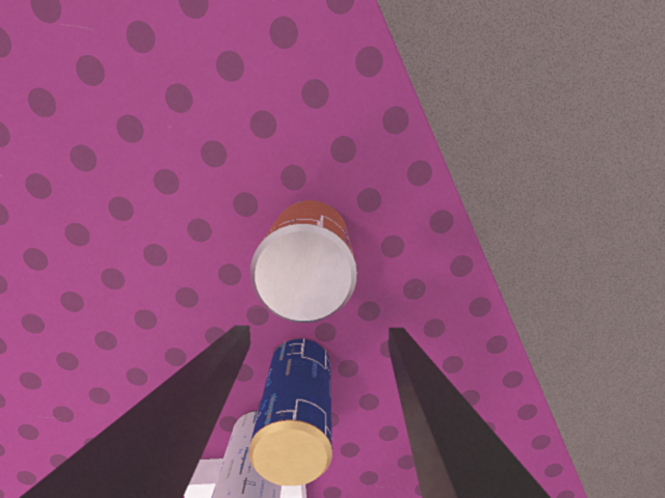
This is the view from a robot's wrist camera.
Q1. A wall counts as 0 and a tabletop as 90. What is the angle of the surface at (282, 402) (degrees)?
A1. 0

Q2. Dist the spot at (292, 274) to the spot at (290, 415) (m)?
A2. 0.12

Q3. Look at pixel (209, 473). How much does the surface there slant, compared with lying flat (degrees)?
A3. 90

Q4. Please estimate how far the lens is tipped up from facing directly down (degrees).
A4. 17

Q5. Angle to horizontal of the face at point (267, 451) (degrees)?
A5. 0

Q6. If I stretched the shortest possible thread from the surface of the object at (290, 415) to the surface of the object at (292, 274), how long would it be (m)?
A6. 0.08

